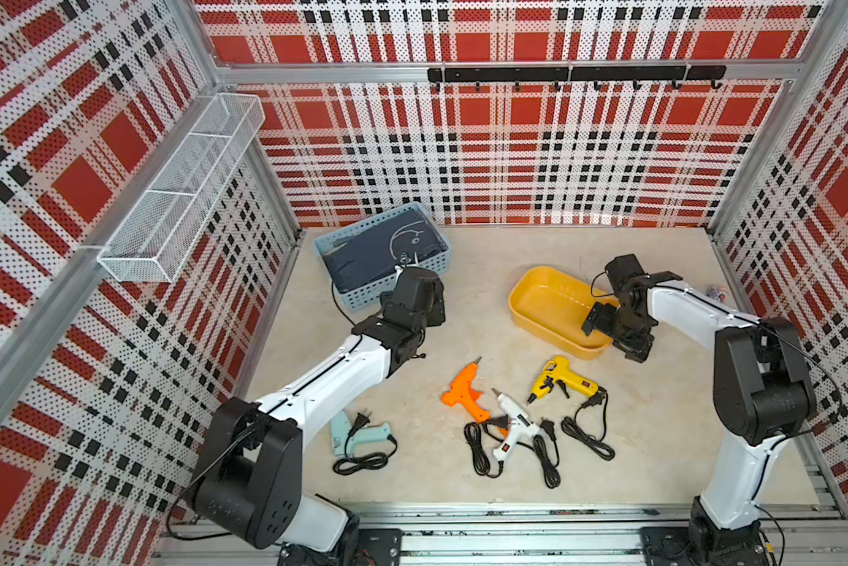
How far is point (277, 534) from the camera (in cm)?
45.6
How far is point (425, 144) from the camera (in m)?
1.085
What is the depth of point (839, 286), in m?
0.853
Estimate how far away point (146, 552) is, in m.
0.742
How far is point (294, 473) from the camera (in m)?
0.450
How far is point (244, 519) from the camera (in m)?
0.430
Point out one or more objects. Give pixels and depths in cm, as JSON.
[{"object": "yellow glue gun", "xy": [553, 372], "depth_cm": 93.7}, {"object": "orange glue gun", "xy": [462, 391], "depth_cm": 92.4}, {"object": "white glue gun", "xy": [523, 425], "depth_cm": 87.4}, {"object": "black hook rail", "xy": [515, 75], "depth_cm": 89.9}, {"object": "dark cloth in basket", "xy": [381, 253], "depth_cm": 111.6}]
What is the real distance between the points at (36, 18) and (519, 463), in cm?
96.8
